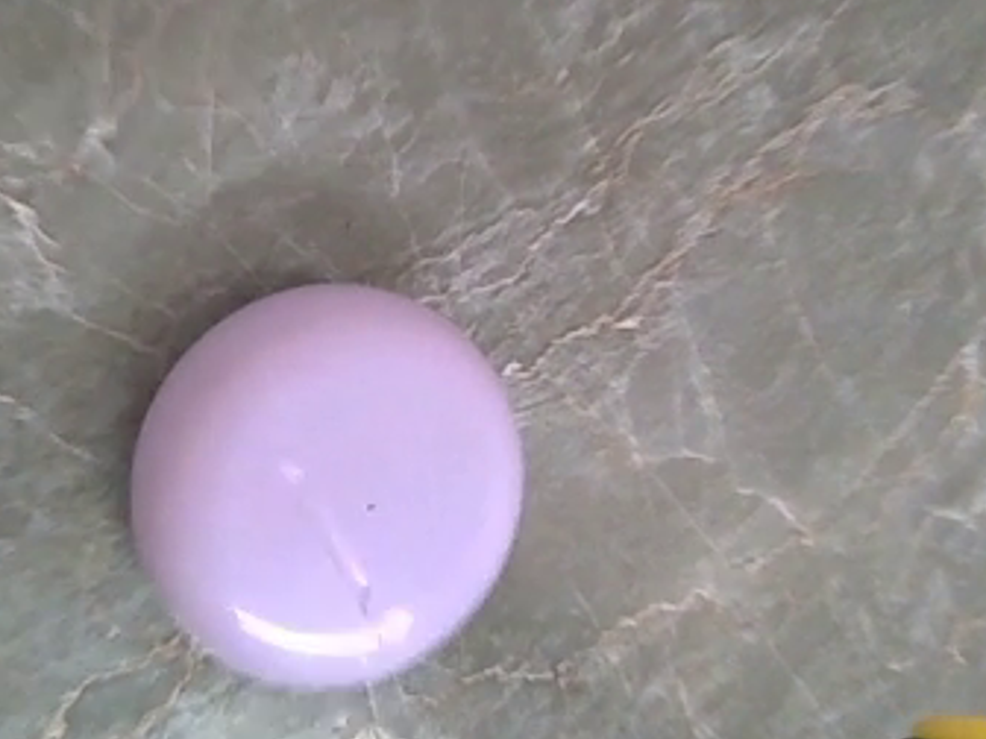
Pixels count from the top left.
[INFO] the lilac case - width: 0.048 m
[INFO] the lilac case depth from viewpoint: 0.133 m
